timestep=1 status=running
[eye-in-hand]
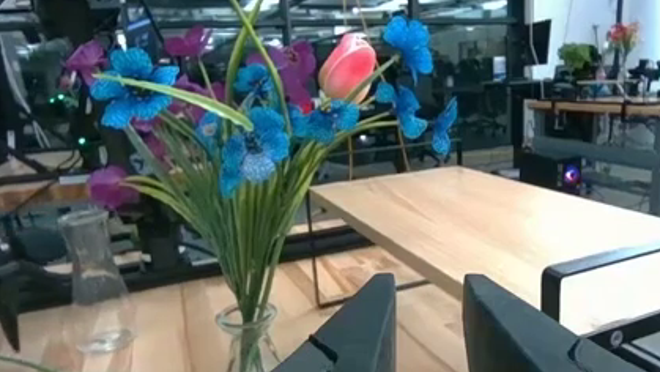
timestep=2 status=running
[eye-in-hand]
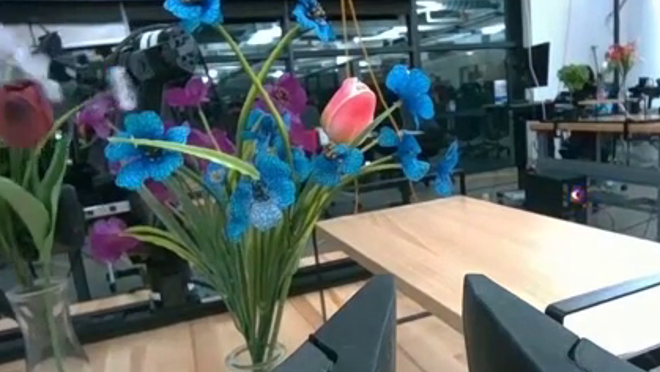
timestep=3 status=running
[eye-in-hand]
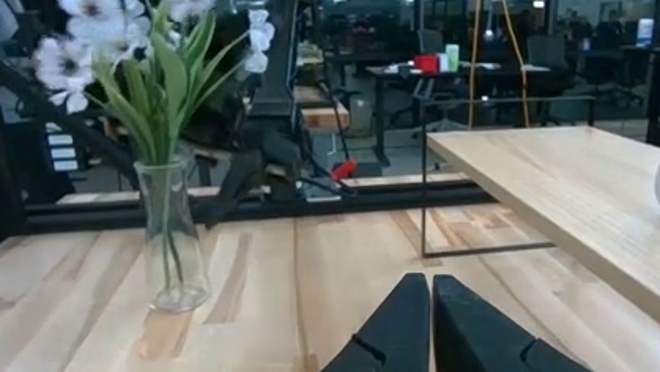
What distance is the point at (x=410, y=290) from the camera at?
about 0.095 m
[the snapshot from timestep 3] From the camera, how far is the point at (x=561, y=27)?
about 3.981 m
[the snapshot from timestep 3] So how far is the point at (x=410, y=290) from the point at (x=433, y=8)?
about 4.178 m
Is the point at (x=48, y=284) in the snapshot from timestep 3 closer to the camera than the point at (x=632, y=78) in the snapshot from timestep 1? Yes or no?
yes
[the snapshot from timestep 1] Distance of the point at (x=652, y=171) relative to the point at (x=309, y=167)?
about 3.132 m
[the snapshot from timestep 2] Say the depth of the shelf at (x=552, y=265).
about 0.352 m
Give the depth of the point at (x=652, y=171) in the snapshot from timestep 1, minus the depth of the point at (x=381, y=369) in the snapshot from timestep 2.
2.718 m
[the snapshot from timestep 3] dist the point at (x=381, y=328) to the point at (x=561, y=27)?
about 4.514 m
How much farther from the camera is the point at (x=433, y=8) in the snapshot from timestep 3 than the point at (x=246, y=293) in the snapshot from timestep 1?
3.600 m
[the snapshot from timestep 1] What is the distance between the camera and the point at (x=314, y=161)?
about 0.305 m
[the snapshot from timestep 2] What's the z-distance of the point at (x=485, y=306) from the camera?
about 0.083 m
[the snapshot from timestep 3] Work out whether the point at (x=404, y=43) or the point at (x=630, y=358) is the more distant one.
the point at (x=404, y=43)
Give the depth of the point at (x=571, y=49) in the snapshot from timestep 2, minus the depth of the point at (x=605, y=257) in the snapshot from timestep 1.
4.200 m
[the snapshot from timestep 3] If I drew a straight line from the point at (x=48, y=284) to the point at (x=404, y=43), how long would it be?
about 3.690 m
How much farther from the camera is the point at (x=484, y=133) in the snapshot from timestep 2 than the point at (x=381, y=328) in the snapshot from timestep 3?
4.599 m
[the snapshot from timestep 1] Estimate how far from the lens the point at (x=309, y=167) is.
about 0.306 m
